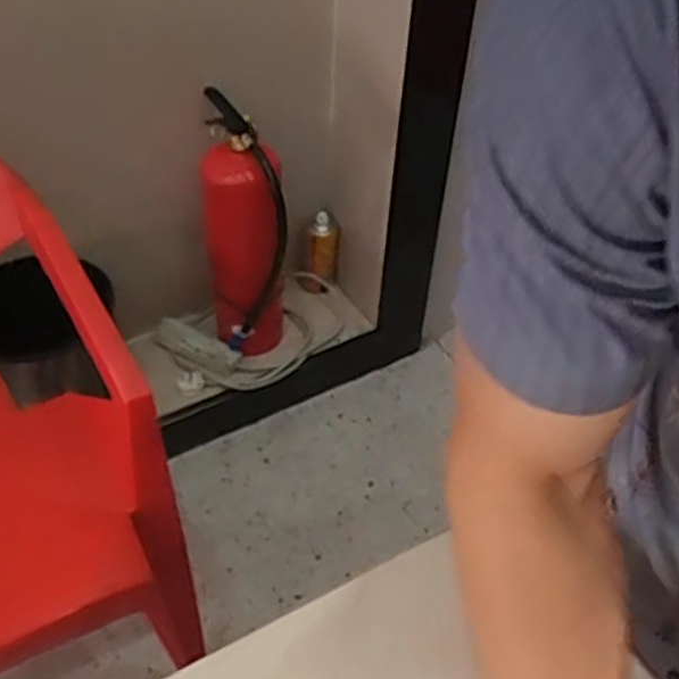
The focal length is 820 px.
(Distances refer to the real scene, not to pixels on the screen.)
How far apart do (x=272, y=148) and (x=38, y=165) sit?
1.595 ft

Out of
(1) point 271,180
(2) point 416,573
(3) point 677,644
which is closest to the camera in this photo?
(2) point 416,573

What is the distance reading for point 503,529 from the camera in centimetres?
39.8

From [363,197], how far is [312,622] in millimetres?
1245

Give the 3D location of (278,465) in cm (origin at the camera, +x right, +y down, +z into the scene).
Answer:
(-11.8, 24.2, 156.1)

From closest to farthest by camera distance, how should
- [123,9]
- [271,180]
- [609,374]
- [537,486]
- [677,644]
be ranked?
1. [609,374]
2. [537,486]
3. [677,644]
4. [123,9]
5. [271,180]

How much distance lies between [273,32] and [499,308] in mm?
1138

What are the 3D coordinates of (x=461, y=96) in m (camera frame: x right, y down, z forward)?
(0.199, -0.398, 1.349)

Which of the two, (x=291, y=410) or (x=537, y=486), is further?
(x=291, y=410)

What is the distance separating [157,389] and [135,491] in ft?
1.811

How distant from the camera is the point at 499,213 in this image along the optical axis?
0.309 meters

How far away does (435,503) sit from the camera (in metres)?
1.489

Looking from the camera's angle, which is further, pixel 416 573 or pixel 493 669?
pixel 416 573

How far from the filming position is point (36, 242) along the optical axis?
39.27 inches

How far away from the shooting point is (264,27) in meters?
1.328

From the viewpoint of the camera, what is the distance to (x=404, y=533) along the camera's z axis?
1454mm

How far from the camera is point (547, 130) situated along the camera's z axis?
0.883ft

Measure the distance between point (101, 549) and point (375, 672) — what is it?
0.502 meters

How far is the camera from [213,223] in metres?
1.349

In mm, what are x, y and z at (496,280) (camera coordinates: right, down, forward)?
(63, -24, 329)

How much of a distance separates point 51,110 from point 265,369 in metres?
0.654

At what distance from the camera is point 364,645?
1.704ft

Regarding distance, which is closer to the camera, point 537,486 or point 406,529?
point 537,486
